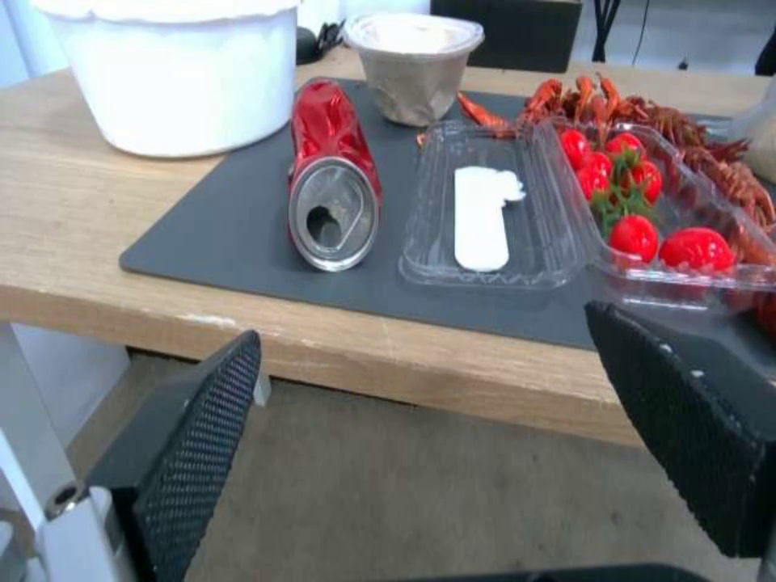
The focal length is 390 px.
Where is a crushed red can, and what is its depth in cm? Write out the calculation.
Location: (335, 200)
Edge pixels: (291, 174), (377, 176)
Size in pixels = sqrt((377 - 291)^2 + (176 - 174)^2) = 86 px
True size ≈ 5.0 cm
Depth = focal length * true size / size in pixels = 390 * 5.0 / 86 = 22.7 cm
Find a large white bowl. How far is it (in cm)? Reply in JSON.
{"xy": [182, 78], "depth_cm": 31.9}
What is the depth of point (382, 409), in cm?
115.2
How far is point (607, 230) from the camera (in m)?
0.269
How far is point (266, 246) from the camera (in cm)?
26.5
